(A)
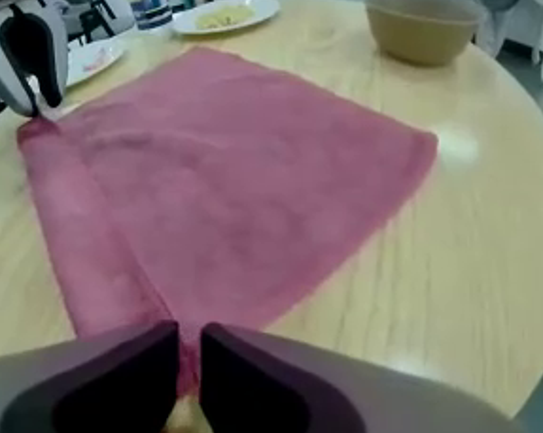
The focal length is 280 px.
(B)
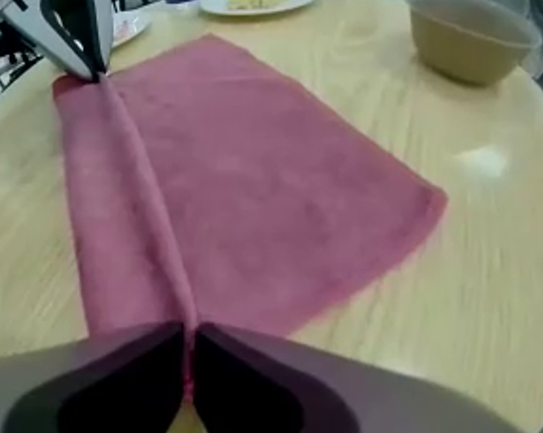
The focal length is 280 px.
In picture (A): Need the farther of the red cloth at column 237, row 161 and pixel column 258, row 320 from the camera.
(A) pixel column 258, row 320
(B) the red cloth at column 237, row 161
(B) the red cloth at column 237, row 161
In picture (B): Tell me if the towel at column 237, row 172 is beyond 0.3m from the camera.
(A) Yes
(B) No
(B) No
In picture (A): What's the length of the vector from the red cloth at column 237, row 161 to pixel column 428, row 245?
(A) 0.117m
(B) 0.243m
(A) 0.117m
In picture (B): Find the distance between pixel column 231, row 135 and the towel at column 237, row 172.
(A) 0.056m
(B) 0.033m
(B) 0.033m
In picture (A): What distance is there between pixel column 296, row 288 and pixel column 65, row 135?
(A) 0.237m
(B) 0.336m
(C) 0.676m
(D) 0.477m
(A) 0.237m
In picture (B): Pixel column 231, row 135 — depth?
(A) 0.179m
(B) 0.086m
(A) 0.179m
